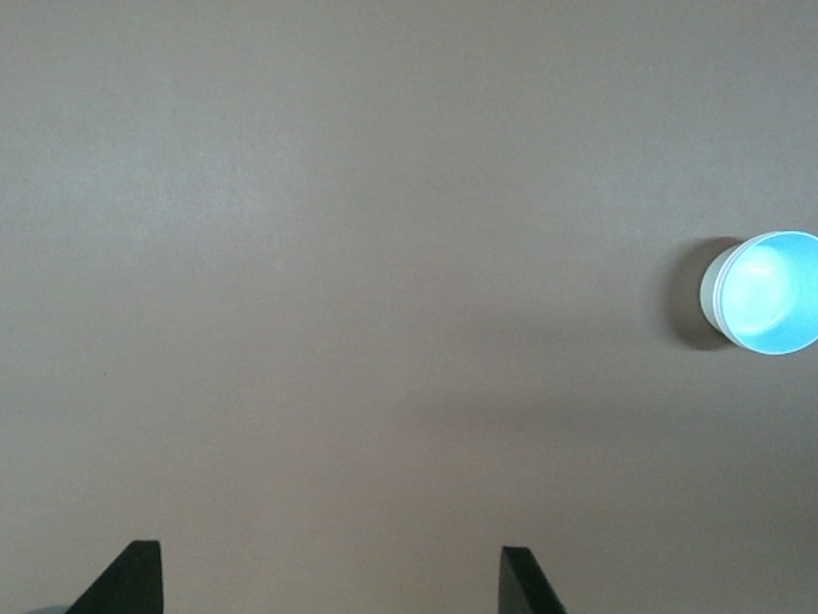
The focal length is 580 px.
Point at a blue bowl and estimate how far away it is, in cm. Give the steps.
Position in the image: (769, 288)
Endpoints: (769, 233), (769, 353)
Size in pixels = 353 - 233 = 120 px
True size: about 12.1 cm
Distance from the camera = focal length * true size / size in pixels = 580 * 12.1 / 120 = 58.5 cm
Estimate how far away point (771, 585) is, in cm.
66.7
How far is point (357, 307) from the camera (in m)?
0.61
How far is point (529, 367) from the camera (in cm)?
62.2
